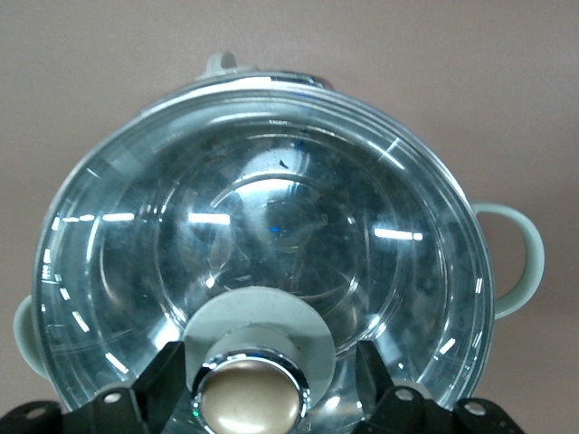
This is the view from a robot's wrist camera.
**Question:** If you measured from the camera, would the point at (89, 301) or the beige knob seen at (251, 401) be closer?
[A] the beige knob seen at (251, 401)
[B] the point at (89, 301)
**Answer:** [A]

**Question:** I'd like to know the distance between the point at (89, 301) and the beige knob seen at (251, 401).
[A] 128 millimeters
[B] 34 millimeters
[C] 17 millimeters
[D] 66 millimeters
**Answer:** [A]

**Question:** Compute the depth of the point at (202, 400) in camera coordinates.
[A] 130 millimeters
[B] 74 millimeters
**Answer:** [A]

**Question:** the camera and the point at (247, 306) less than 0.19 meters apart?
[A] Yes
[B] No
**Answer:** [A]

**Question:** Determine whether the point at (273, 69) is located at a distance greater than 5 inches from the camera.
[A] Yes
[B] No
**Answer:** [A]

